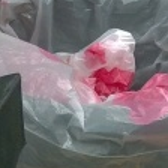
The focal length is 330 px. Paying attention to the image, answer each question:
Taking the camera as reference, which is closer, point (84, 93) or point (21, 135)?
point (21, 135)

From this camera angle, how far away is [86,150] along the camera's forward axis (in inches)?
5.26

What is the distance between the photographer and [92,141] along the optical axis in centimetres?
13.4

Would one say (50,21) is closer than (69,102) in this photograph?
No

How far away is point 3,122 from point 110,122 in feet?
0.193

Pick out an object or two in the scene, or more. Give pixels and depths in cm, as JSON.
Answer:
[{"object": "bag", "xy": [90, 123], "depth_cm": 13.4}]

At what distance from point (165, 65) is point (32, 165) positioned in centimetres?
22.0

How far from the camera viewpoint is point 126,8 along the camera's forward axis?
33.9cm

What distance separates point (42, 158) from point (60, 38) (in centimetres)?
23.1

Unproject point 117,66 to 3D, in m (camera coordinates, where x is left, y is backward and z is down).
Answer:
(-0.032, -0.309, -0.016)

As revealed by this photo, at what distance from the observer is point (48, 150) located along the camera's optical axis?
0.138 metres

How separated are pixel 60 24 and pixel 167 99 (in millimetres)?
231

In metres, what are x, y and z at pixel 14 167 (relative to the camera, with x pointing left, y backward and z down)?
(0.019, -0.092, 0.023)

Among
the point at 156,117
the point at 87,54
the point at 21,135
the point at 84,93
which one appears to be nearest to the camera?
the point at 21,135

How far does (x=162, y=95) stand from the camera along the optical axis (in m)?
0.143

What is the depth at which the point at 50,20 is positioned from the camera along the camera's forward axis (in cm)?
34.4

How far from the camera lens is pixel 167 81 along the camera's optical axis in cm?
14.8

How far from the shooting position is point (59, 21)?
351 mm
